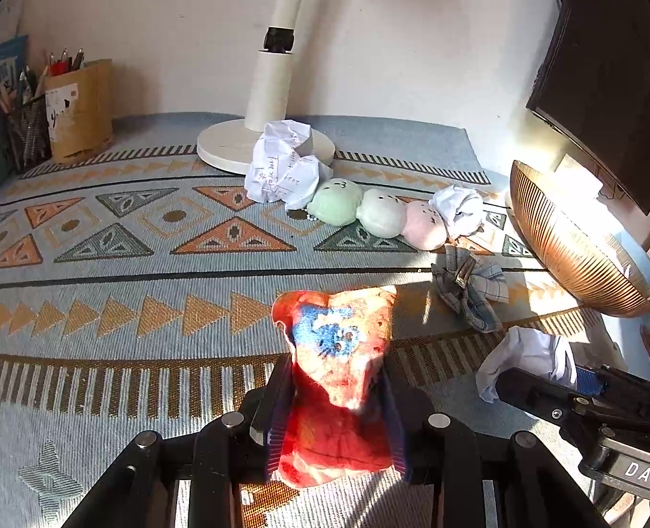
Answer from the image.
From the camera's point of view, how much farther is pixel 218,106 than pixel 297,443? Reply in plain English.
Answer: From the viewpoint, pixel 218,106 is farther than pixel 297,443 by approximately 26.0 cm.
From the camera's point of view, how much farther is pixel 470,260 than pixel 472,455? Reply in plain English.
Answer: From the viewpoint, pixel 470,260 is farther than pixel 472,455 by approximately 16.0 cm.
From the camera's point of view, how much farther is pixel 400,347 than pixel 299,463? Reply in plain English.
Answer: From the viewpoint, pixel 400,347 is farther than pixel 299,463 by approximately 6.6 cm.
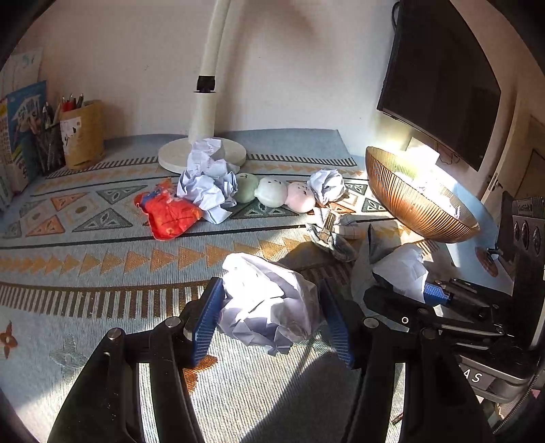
From the camera's point of view, how much farther is pixel 98,310 than pixel 365,335? Reply in plain English.
Answer: From the viewpoint, pixel 98,310 is farther than pixel 365,335 by approximately 4.8 cm.
From the camera's point of view, how much farther is pixel 238,130 than pixel 344,222? Reply in plain English.
Answer: From the viewpoint, pixel 238,130 is farther than pixel 344,222 by approximately 17.8 cm.
